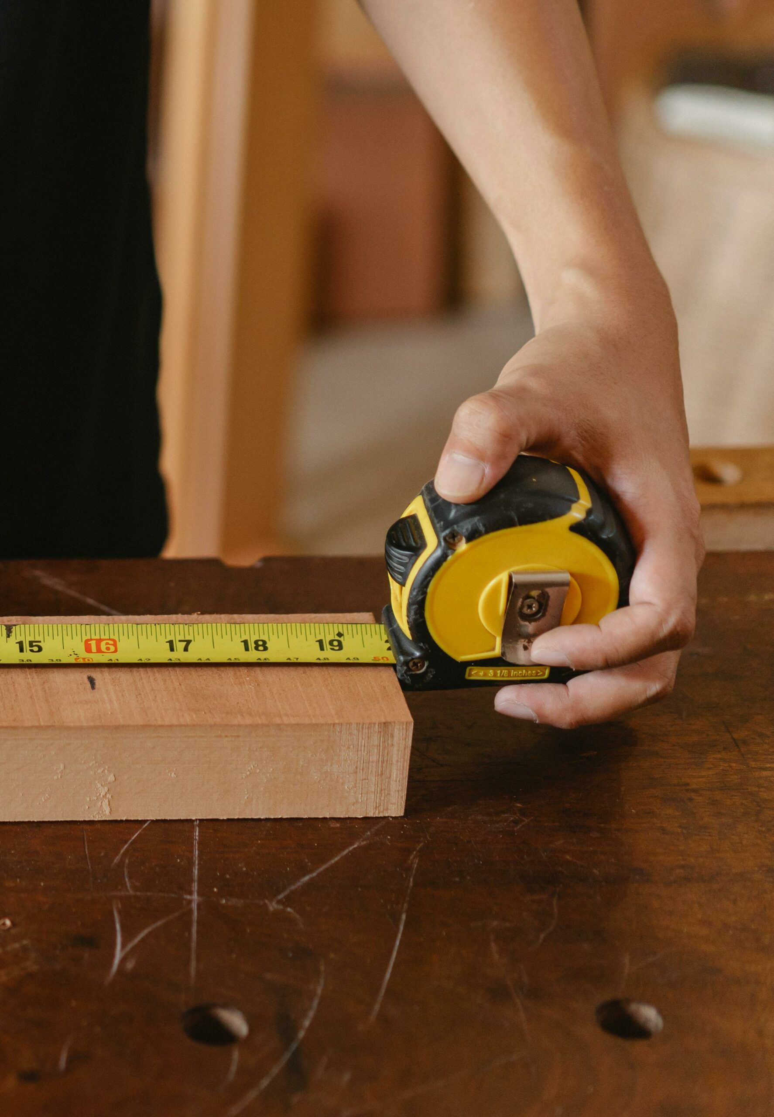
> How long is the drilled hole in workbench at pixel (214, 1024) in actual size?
20 mm
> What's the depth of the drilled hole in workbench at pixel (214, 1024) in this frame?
496 mm
